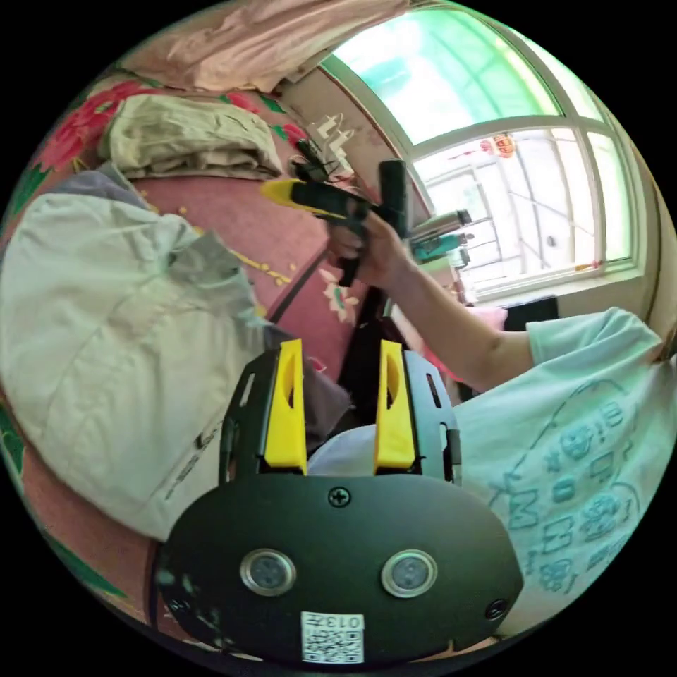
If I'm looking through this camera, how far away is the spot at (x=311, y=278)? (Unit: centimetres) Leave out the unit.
41.2
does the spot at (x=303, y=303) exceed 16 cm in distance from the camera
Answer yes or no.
yes
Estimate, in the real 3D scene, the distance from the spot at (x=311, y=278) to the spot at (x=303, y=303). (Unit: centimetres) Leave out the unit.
7.0
